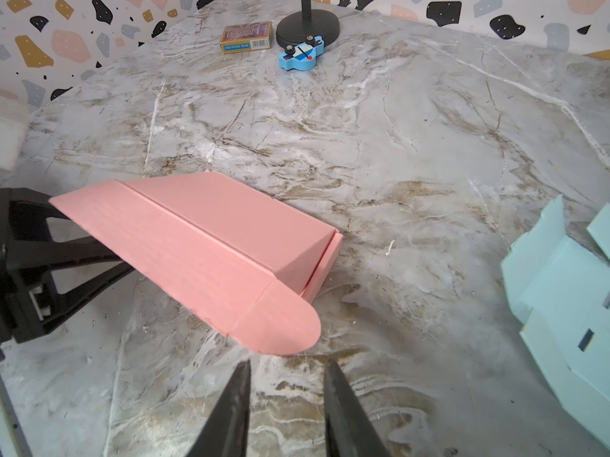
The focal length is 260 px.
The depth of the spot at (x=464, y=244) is ten inches.
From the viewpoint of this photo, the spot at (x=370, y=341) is nine inches away.
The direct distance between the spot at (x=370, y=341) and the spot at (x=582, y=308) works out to seven inches.
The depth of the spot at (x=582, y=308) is nine inches.
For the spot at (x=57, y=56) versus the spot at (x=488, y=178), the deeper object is the spot at (x=57, y=56).
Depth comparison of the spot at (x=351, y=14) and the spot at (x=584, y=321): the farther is the spot at (x=351, y=14).
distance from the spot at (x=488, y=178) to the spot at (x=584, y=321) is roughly five inches
